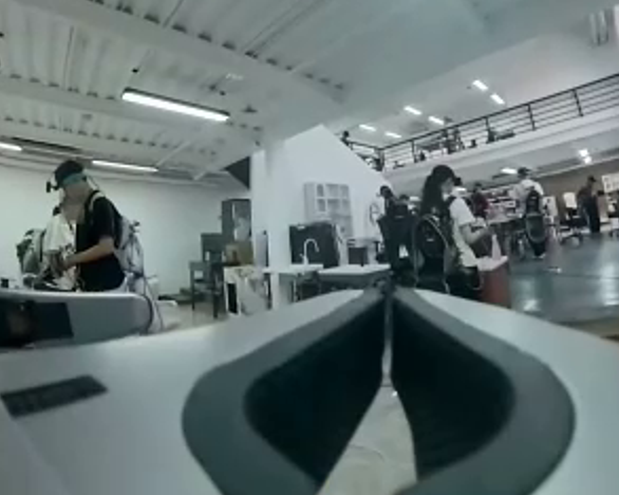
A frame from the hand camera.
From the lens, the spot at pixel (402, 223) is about 3.84 meters away.
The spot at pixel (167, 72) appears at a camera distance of 2.97 meters.
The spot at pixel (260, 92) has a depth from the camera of 3.44 meters.
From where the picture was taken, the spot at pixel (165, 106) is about 3.09 meters away.
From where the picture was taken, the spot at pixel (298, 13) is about 2.07 meters away.
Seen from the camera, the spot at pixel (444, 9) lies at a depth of 1.92 meters.
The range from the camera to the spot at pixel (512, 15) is 1.80 meters.
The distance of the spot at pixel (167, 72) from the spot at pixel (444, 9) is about 2.82 meters.
